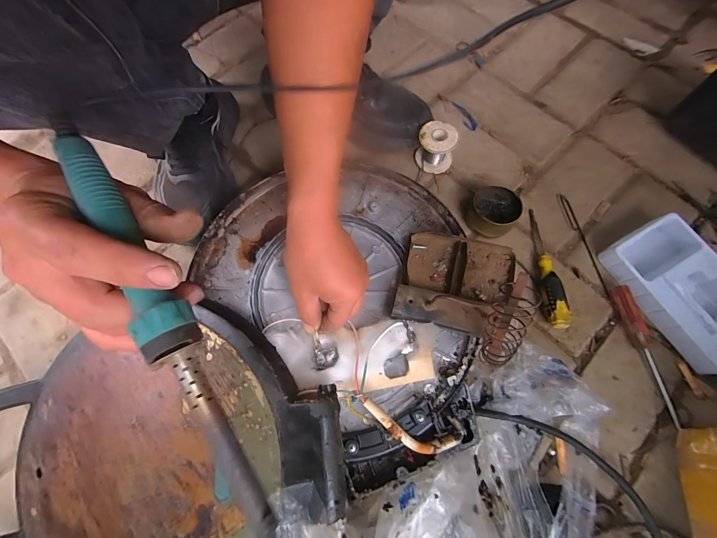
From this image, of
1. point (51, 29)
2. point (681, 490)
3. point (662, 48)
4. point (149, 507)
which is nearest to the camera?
point (51, 29)

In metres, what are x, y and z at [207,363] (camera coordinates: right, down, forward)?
(-0.139, 0.087, 0.281)

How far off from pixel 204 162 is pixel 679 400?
25.27 inches

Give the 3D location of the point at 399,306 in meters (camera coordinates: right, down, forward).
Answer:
(0.042, 0.038, 0.310)

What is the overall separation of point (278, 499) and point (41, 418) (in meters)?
0.27

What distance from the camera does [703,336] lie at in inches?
14.06

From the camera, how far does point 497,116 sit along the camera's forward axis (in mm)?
485

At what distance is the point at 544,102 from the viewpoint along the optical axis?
49.9 cm

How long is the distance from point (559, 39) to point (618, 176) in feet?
0.97

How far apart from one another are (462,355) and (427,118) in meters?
0.33

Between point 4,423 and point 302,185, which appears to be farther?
point 4,423

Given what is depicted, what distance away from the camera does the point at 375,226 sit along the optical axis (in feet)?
1.17

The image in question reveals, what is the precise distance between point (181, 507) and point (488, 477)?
0.29 metres

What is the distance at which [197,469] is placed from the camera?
260 millimetres

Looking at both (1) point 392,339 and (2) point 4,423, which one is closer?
(1) point 392,339

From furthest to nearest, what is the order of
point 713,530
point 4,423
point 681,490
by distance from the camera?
point 4,423, point 681,490, point 713,530

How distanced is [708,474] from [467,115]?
0.52 metres

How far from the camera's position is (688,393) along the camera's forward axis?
1.187 ft

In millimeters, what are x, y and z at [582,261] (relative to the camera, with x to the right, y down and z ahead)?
(306, -10, 416)

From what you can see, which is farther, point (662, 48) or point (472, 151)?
point (662, 48)

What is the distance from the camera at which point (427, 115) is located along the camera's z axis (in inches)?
17.23

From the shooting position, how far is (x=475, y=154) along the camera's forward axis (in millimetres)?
470

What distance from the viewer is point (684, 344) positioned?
0.36 metres
